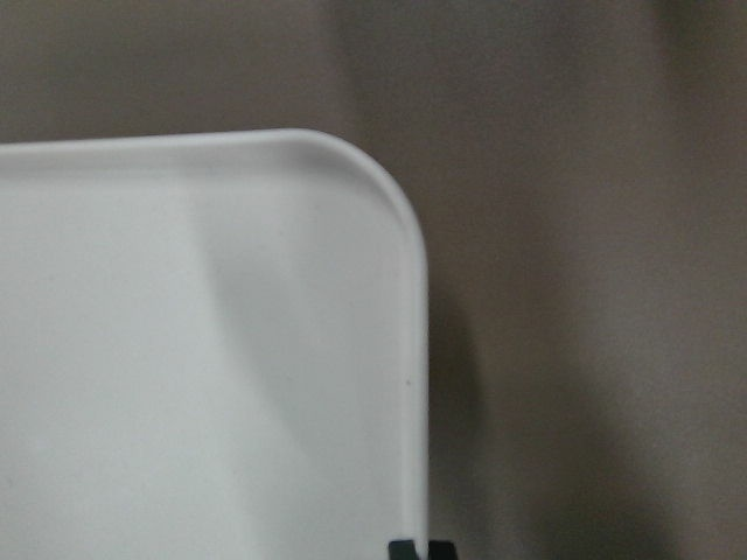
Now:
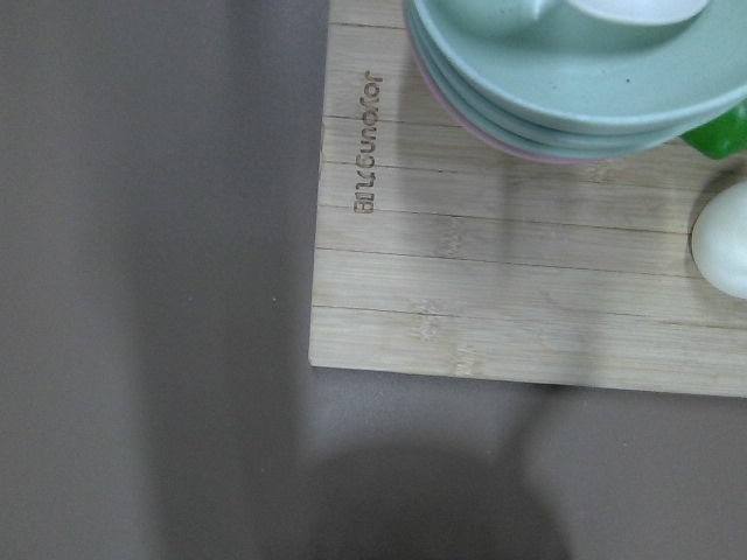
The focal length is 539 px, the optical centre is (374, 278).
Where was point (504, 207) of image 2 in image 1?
out of view
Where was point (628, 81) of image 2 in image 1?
out of view
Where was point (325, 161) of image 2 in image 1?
out of view
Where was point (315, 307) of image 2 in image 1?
out of view
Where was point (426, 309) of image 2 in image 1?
out of view
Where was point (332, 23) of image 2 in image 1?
out of view
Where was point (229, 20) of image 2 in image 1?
[669, 88]
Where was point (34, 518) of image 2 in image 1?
out of view
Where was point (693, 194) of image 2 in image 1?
out of view
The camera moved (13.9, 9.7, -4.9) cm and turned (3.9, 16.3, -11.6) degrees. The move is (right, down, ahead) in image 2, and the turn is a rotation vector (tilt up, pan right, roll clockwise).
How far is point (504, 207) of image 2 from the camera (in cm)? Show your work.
Match in image 1: out of view, so can't triangulate
Depth ≈ 28.1 cm
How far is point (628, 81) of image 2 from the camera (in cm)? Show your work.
Match in image 1: out of view, so can't triangulate
Depth ≈ 20.7 cm
